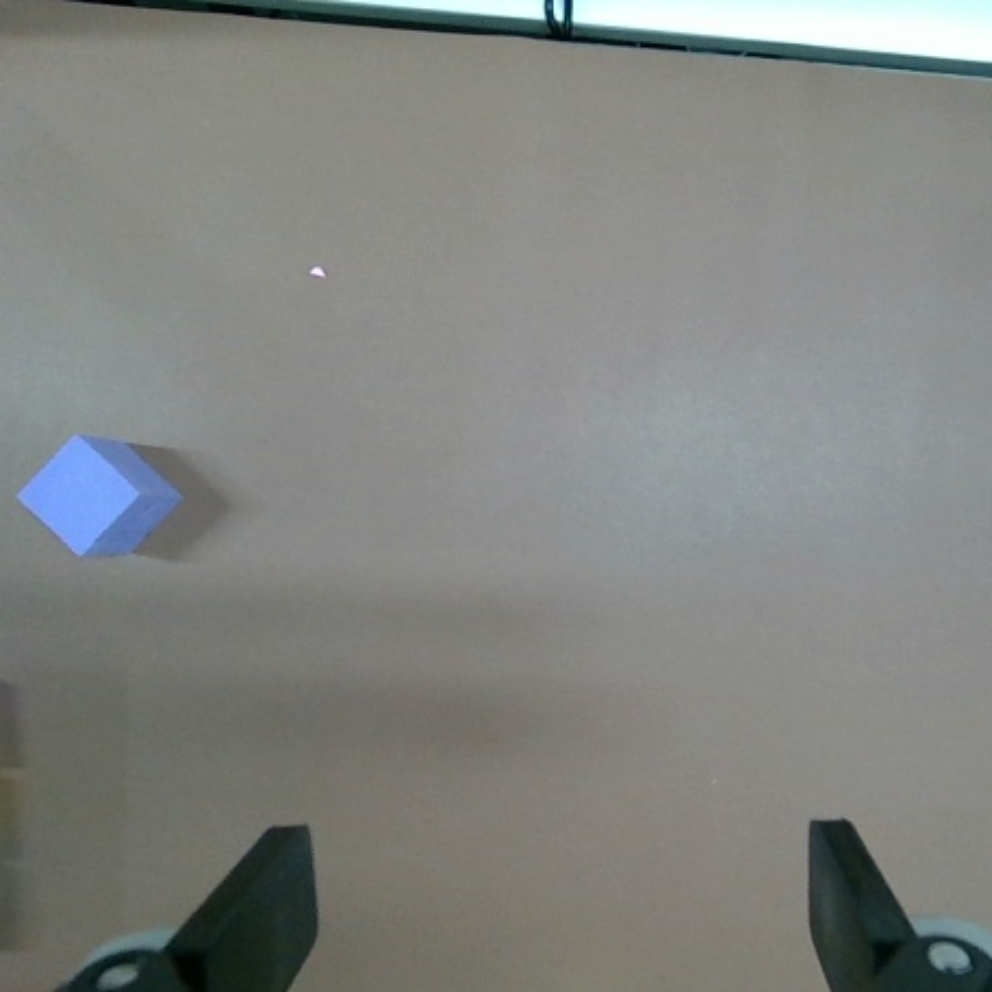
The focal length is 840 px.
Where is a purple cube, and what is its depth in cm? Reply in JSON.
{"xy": [100, 498], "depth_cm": 55.7}
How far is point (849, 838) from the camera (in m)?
0.14
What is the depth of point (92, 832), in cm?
62.3
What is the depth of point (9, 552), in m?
0.62
